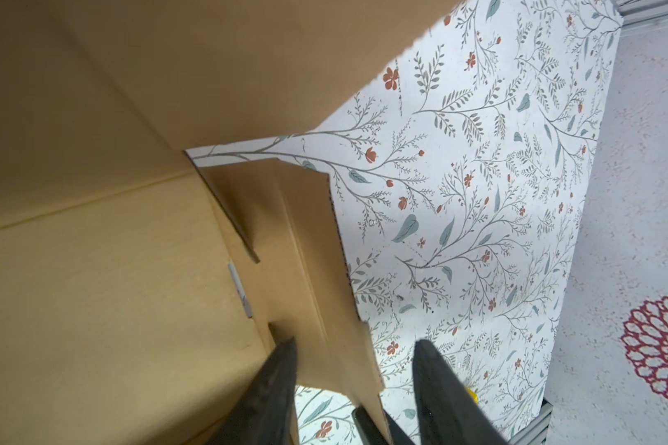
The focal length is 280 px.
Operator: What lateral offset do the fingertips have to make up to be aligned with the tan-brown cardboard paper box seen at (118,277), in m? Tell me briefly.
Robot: 0.12 m left, more or less.
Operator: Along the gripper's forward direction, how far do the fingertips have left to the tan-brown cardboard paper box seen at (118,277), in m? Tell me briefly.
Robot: About 0.05 m, forward only.
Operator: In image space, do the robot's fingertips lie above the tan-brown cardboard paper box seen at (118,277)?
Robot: No.
